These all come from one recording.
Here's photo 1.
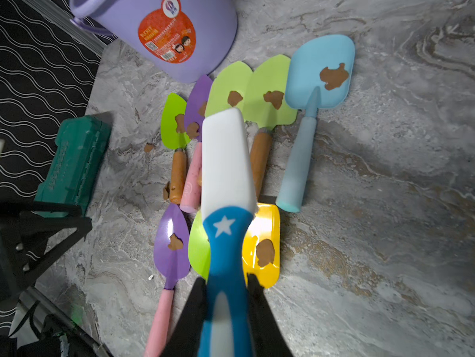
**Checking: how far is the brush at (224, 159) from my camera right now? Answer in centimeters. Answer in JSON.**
{"value_cm": 13.5}

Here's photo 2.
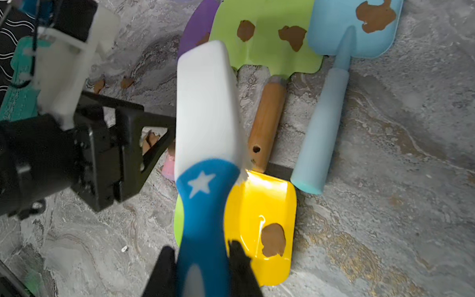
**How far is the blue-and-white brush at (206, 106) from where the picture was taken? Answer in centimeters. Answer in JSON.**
{"value_cm": 13.5}

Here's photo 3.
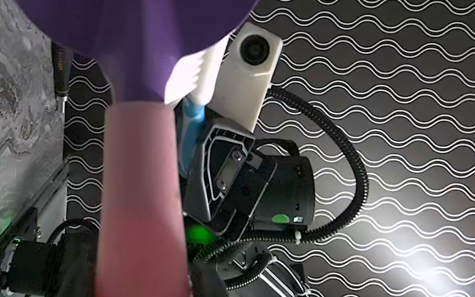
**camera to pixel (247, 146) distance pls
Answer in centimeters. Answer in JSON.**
{"value_cm": 29.7}

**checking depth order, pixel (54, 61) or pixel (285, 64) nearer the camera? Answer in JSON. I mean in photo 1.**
{"value": "pixel (285, 64)"}

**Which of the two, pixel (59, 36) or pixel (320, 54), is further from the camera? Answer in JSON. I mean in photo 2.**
{"value": "pixel (320, 54)"}

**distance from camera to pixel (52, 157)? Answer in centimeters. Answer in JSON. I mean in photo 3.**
{"value_cm": 70.8}

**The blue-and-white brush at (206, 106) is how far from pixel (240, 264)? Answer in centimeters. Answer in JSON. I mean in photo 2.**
{"value_cm": 7.1}

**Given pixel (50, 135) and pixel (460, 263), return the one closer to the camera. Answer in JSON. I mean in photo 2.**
{"value": "pixel (50, 135)"}

